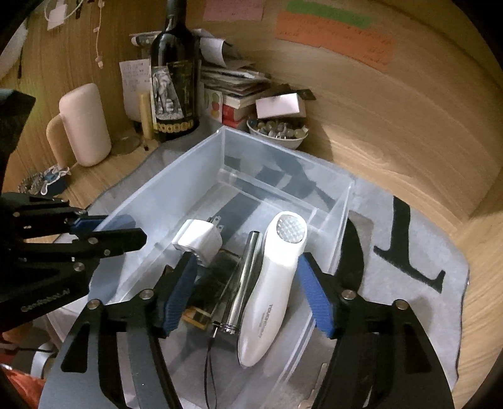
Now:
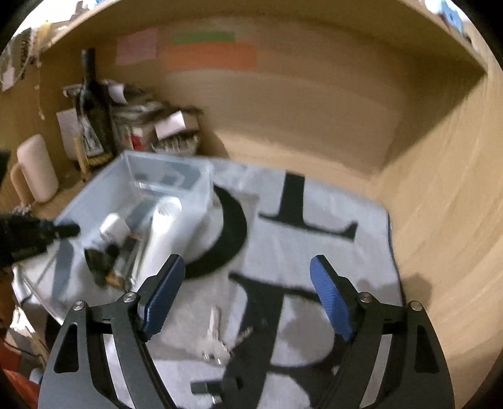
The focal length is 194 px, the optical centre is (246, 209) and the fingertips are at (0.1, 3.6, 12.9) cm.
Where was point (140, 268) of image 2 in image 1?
[245, 312]
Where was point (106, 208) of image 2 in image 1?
[182, 197]
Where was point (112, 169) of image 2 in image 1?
[202, 146]
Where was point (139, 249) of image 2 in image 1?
[240, 279]
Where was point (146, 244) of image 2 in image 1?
[255, 277]
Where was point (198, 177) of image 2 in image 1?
[317, 186]
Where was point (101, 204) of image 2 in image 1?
[178, 191]
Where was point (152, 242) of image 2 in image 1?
[265, 274]
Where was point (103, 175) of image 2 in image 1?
[190, 152]
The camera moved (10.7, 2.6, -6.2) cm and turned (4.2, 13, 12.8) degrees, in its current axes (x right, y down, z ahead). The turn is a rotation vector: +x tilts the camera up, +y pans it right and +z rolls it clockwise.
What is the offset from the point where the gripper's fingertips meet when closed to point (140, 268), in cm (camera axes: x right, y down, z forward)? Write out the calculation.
In image 1: (245, 312)
Lens distortion: too large to triangulate
Depth by eye ~ 19.6 cm
Right of the camera ~ -12.5 cm
Down from the camera ~ 7.0 cm
From the fingertips = (right, down, depth) - fingertips = (-12.5, 7.0, 19.6) - (0.1, 3.6, 12.9) = (-12.6, 3.4, 6.7) cm
Would the fingertips close on that exact spot? no
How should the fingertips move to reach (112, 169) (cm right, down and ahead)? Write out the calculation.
In image 1: (202, 146)
Lens distortion: too large to triangulate
Depth by eye ~ 24.7 cm
Right of the camera ~ -21.0 cm
Down from the camera ~ -6.2 cm
From the fingertips = (right, down, depth) - fingertips = (-21.0, -6.2, 24.7) - (0.1, 3.6, 12.9) = (-21.1, -9.8, 11.8) cm
Would the fingertips close on that exact spot? no
